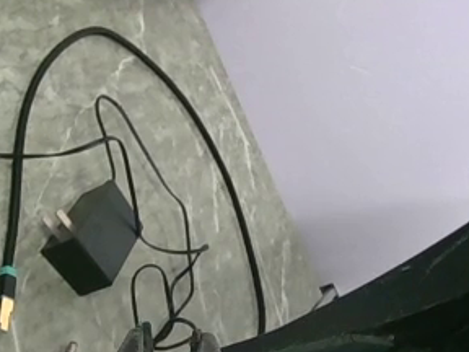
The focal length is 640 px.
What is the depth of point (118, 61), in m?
0.575
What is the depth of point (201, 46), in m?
0.739
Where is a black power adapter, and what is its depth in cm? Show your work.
Pixel: (88, 246)
Endpoints: (72, 209), (118, 272)
Span in the image = sqrt((118 - 72)^2 + (272 - 209)^2) = 78 px
Physical span: about 5.5 cm
Distance from the camera = focal length * physical span / span in the image = 640 * 5.5 / 78 = 45.1 cm
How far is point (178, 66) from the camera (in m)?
0.675
